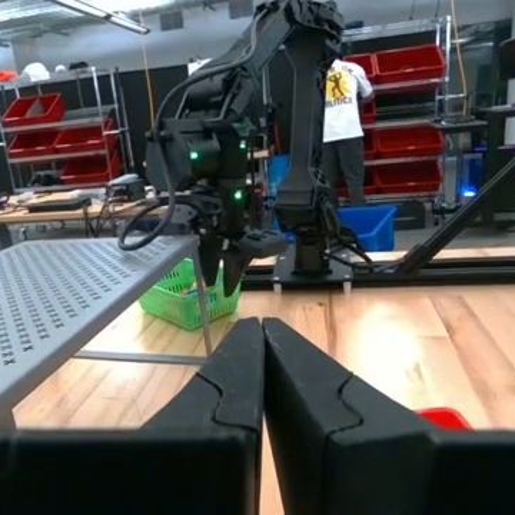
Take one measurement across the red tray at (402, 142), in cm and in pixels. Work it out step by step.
Real size ≈ 49.5 cm
Opposite edges: (375, 143), (444, 140)
Size in the image = √((444 - 375)² + (143 - 140)²) = 69 px
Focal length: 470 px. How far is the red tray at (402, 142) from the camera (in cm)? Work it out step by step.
Distance = focal length · real size / size in the image = 470 · 49.5 / 69 = 337.2 cm
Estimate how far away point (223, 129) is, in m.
0.514
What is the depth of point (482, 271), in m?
0.690
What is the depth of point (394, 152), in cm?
353.2
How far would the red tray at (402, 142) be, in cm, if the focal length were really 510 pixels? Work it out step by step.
Distance = focal length · real size / size in the image = 510 · 49.5 / 69 = 365.9 cm
